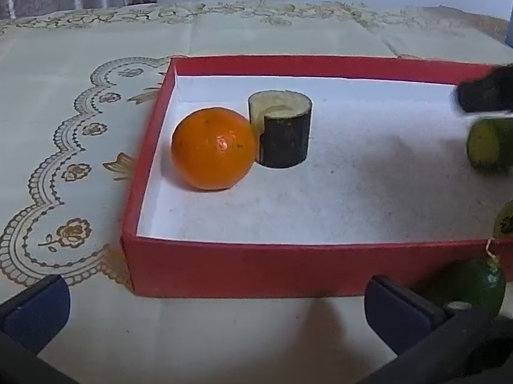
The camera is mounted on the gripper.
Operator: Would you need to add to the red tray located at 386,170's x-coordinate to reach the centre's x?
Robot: No
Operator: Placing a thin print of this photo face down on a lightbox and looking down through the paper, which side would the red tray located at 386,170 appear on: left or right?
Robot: Left
